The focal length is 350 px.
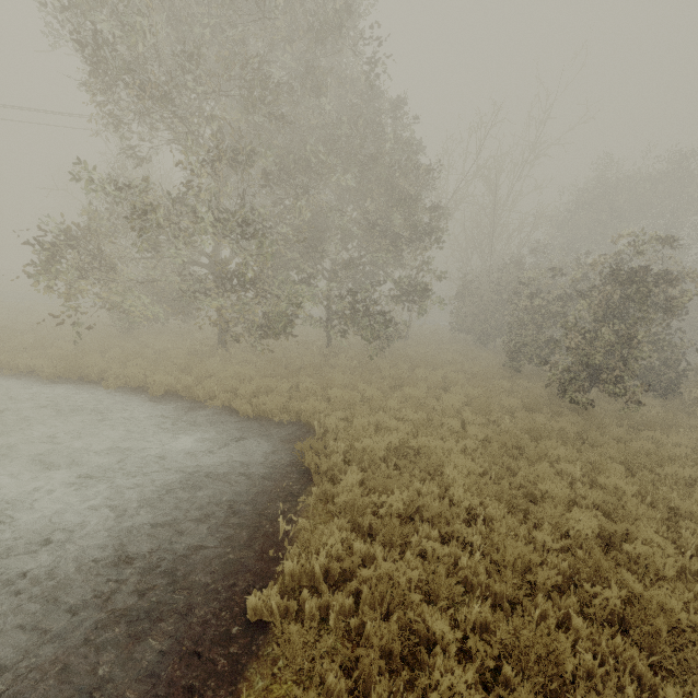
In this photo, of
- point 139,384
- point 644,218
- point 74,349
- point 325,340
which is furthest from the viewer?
point 644,218

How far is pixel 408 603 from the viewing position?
4056 millimetres

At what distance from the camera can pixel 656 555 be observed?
4851 millimetres

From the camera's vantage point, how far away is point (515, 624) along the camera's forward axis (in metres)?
3.86

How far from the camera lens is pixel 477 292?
875 inches

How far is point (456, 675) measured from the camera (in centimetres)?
316

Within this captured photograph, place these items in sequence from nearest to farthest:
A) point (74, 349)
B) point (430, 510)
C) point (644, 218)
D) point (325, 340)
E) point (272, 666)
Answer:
point (272, 666), point (430, 510), point (74, 349), point (325, 340), point (644, 218)

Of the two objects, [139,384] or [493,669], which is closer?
[493,669]

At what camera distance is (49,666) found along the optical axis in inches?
134

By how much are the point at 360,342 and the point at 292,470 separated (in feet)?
44.0

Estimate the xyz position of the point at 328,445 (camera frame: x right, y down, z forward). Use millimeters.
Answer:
(-447, 2164, 7803)

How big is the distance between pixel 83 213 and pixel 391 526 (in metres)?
11.7

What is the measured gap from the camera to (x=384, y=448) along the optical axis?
760 centimetres

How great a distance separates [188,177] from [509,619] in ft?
60.7

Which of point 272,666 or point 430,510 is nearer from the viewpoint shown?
point 272,666

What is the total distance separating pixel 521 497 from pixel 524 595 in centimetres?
201

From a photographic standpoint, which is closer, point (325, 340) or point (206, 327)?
point (325, 340)

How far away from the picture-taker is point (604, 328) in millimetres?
10074

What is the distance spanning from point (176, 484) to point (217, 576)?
2476 millimetres

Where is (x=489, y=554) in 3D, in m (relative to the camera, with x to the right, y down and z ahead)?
(2.00, 2.92, 4.97)

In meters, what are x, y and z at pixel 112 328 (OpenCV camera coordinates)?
(-12.28, -1.04, 18.18)

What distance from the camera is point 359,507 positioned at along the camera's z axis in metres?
5.68

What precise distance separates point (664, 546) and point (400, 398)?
6956mm
